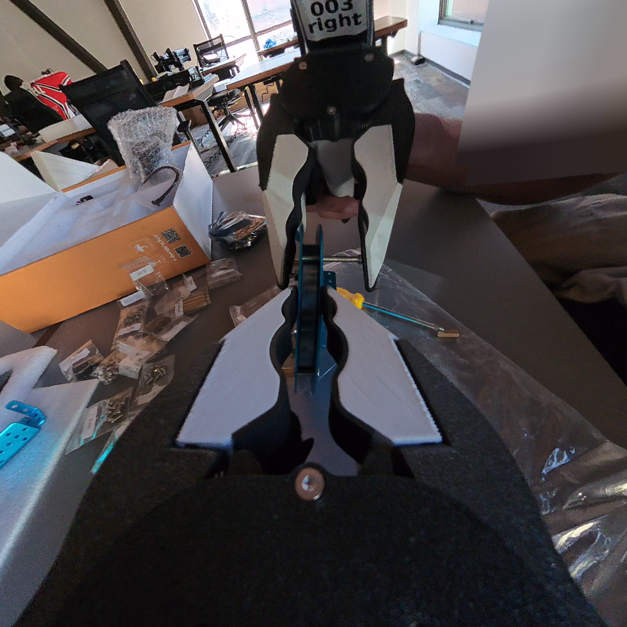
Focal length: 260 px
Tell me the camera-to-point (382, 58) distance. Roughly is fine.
0.17 m

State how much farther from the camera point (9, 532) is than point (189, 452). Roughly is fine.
0.14 m

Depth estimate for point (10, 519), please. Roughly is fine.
0.21 m

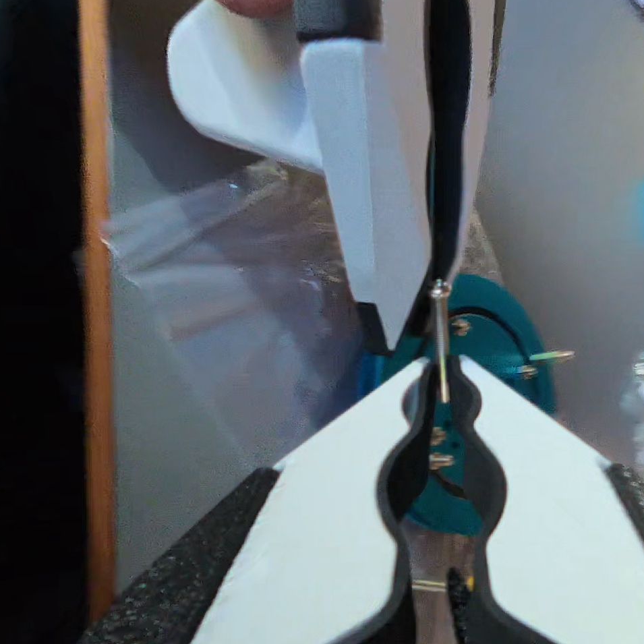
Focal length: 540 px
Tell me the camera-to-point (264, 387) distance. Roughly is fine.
0.22 m

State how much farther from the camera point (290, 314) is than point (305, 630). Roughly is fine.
0.16 m

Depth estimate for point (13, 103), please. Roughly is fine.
0.32 m

